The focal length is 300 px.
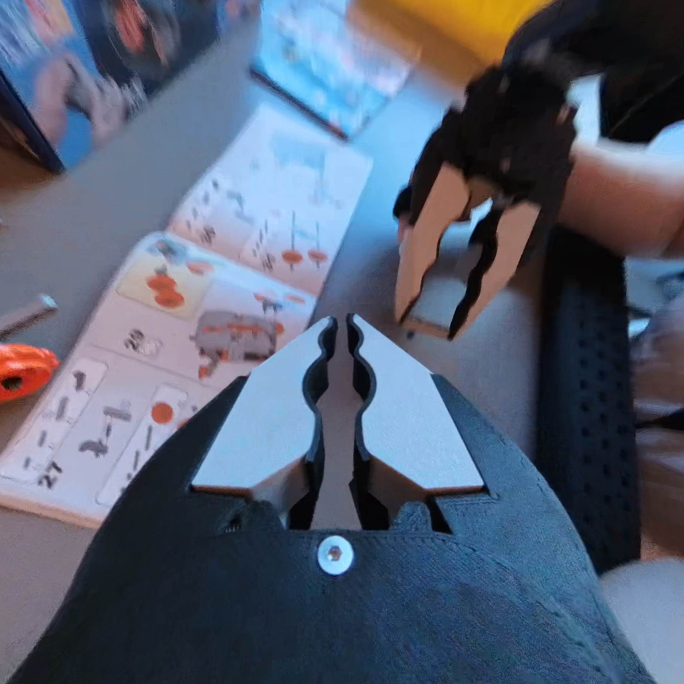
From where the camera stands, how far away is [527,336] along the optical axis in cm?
29.6

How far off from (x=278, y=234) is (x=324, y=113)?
0.17 meters

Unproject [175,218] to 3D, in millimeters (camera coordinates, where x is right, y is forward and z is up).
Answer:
(-126, 230, 94)

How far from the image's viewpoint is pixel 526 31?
16.3 cm

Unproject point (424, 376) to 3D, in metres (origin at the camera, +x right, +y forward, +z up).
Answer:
(0.026, 0.095, -0.011)

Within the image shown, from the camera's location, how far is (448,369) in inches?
10.16

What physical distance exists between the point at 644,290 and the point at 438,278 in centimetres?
51.8

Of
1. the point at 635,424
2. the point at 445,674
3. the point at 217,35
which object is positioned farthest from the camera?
the point at 217,35

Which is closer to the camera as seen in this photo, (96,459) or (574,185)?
(96,459)

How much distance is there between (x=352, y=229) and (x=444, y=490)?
0.845 ft

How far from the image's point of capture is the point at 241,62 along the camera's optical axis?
0.32m

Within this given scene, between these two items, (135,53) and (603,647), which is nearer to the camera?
(603,647)

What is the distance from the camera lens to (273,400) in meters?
0.09

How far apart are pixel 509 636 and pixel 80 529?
0.21 m

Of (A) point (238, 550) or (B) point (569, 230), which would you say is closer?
(A) point (238, 550)

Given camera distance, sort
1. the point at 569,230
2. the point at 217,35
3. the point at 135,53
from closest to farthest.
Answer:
the point at 135,53
the point at 217,35
the point at 569,230

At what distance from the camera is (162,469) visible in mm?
68

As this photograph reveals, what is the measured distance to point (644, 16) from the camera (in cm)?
10.3

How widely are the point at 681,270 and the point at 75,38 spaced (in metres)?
2.39

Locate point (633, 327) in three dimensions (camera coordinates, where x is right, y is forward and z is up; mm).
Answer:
(347, 355, 18)

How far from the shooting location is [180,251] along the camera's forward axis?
21.4 cm

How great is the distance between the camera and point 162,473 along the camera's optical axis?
2.65 inches

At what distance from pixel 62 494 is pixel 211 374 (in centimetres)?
9.6
